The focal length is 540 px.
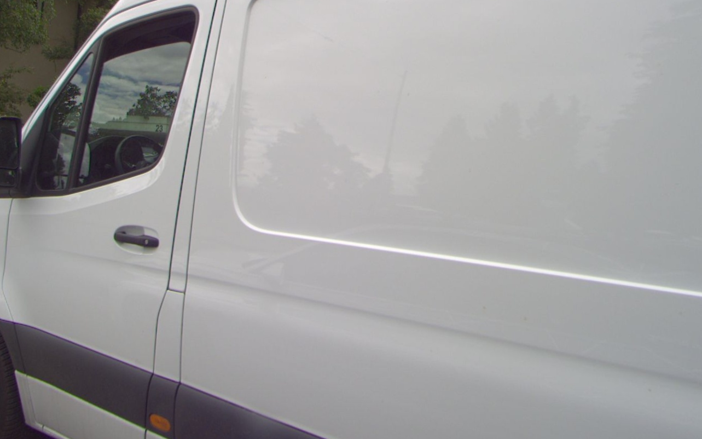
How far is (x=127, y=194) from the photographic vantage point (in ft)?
6.65

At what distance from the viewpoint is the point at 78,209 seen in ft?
7.03

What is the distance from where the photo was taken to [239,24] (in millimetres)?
1800

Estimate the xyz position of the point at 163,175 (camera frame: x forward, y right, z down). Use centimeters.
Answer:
(193, -69, -15)

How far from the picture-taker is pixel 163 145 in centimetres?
201

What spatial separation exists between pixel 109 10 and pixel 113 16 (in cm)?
3

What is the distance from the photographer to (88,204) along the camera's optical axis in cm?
212

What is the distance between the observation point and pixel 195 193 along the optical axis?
183cm

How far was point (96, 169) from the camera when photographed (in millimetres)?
2084

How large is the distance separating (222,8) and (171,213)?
725 millimetres

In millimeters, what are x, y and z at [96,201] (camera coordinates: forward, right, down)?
(2100, -1032, -71)

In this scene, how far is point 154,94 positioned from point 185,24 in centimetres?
39

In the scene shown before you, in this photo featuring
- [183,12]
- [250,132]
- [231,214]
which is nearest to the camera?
[250,132]

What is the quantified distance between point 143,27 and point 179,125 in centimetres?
50

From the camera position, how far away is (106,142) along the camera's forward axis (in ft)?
7.32

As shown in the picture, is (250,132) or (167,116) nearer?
(250,132)

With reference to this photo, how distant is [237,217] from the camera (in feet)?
5.36

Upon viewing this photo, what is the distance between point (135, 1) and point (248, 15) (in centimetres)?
60

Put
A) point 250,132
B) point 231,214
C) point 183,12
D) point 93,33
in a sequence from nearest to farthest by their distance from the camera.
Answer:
point 250,132 < point 231,214 < point 183,12 < point 93,33

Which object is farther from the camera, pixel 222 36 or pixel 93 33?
pixel 93 33

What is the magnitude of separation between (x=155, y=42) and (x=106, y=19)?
0.25m

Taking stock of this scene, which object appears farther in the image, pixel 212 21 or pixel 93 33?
pixel 93 33

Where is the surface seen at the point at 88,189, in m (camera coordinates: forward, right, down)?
(2.15, -1.09, -0.12)
